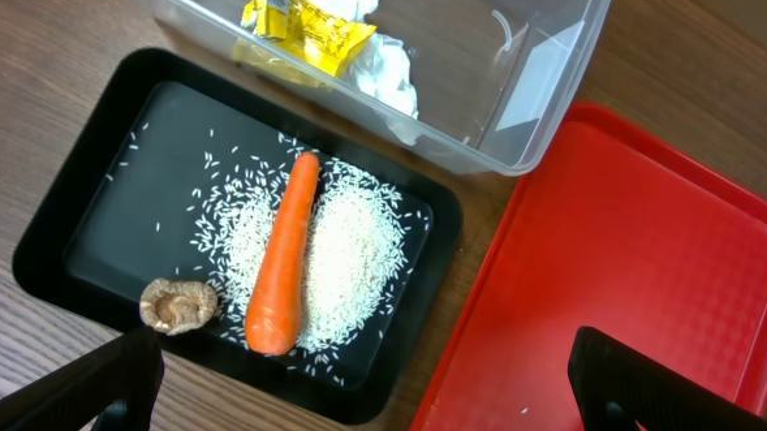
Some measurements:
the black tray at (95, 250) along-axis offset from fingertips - 193 mm
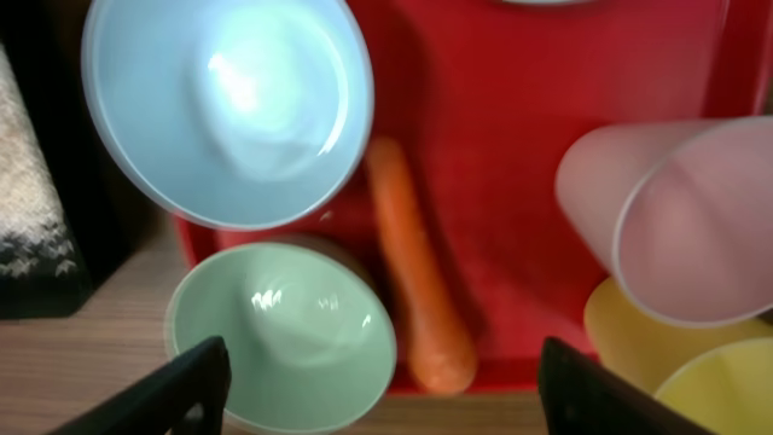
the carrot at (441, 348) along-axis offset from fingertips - 91 mm
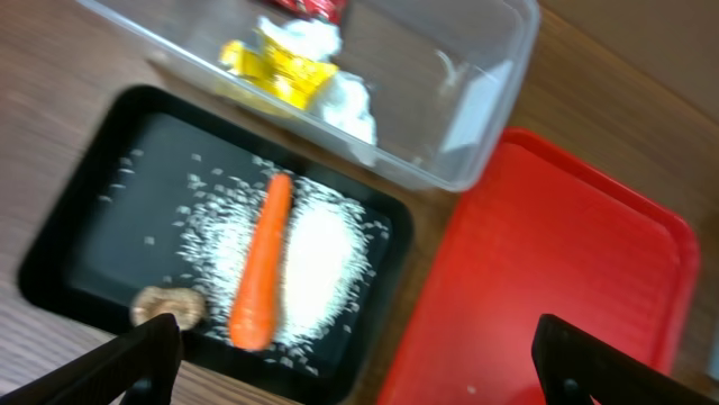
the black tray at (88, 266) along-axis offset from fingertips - 179 mm
